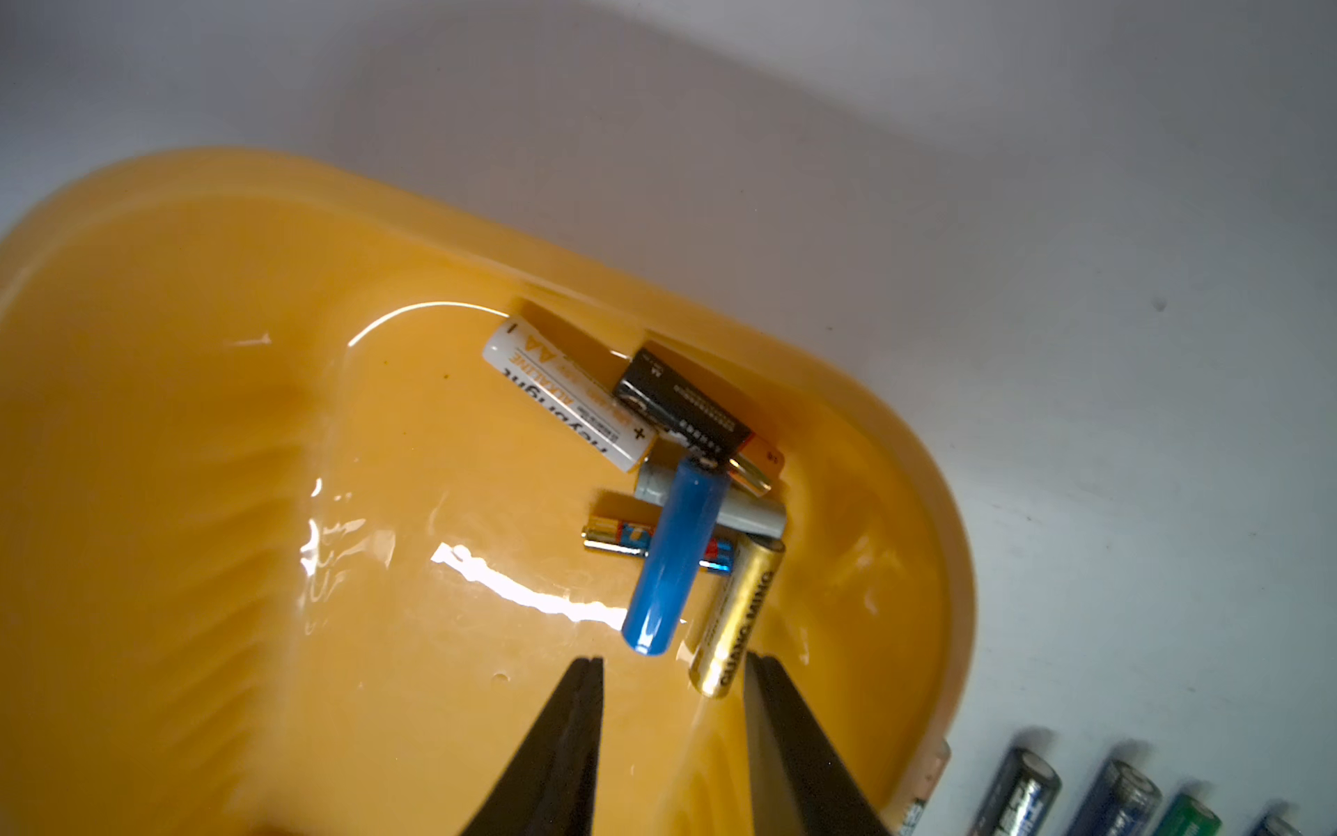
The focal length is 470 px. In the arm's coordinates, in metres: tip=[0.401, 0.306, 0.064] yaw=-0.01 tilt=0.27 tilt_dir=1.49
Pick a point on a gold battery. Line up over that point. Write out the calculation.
Gold battery: at (759, 555)
Spot straight below the gripper: (668, 601)
Error right in the image ≈ 0.026 m
Error up in the image ≈ 0.007 m
Image right, in the arm's axes = (cos(yaw), sin(yaw)) = (cos(-0.01), sin(-0.01)) = (1.000, -0.010)
Image up, in the arm's axes = (-sin(yaw), cos(yaw)) = (0.010, 1.000)
Move = error right × image right + error up × image up = 0.026 × (1.000, -0.010) + 0.007 × (0.010, 1.000) = (0.026, 0.007) m
Goal = tip + move = (0.401, 0.306) + (0.026, 0.007) = (0.427, 0.313) m
Length of the move = √(0.026² + 0.007²) = 0.027 m
Lined up already (within 0.02 m)? 0.027 ≥ 0.02, so no
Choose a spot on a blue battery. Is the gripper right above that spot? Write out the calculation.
Blue battery: at (698, 489)
Spot straight below the gripper: (668, 601)
Error right in the image ≈ 0.008 m
Error up in the image ≈ 0.028 m
Image right, in the arm's axes = (cos(yaw), sin(yaw)) = (cos(-0.01), sin(-0.01)) = (1.000, -0.010)
Image up, in the arm's axes = (-sin(yaw), cos(yaw)) = (0.010, 1.000)
Move = error right × image right + error up × image up = 0.008 × (1.000, -0.010) + 0.028 × (0.010, 1.000) = (0.008, 0.028) m
Goal = tip + move = (0.401, 0.306) + (0.008, 0.028) = (0.409, 0.334) m
Length of the move = √(0.008² + 0.028²) = 0.029 m
Lined up (within 0.02 m)? 0.029 ≥ 0.02, so no
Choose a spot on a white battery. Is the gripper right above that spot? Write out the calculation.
White battery: at (522, 355)
Spot straight below the gripper: (668, 601)
Error right in the image ≈ -0.037 m
Error up in the image ≈ 0.059 m
Image right, in the arm's axes = (cos(yaw), sin(yaw)) = (cos(-0.01), sin(-0.01)) = (1.000, -0.010)
Image up, in the arm's axes = (-sin(yaw), cos(yaw)) = (0.010, 1.000)
Move = error right × image right + error up × image up = -0.037 × (1.000, -0.010) + 0.059 × (0.010, 1.000) = (-0.036, 0.059) m
Goal = tip + move = (0.401, 0.306) + (-0.036, 0.059) = (0.365, 0.365) m
Length of the move = √((-0.036)² + 0.059²) = 0.069 m
Lined up (within 0.02 m)? 0.069 ≥ 0.02, so no
